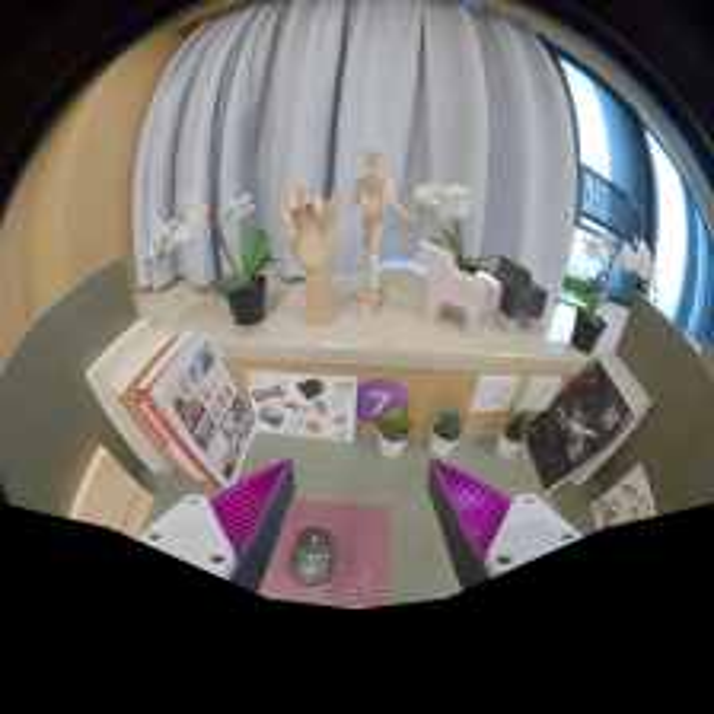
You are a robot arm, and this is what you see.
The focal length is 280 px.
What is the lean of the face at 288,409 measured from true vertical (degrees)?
10

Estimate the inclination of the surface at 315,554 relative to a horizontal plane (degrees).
8

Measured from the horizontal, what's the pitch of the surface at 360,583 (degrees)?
0

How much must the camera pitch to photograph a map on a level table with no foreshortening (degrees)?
55

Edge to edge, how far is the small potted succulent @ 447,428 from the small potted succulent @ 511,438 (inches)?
3.6

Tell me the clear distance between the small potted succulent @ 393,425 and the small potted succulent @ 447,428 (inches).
1.9

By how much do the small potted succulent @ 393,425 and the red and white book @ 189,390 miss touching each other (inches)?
10.3

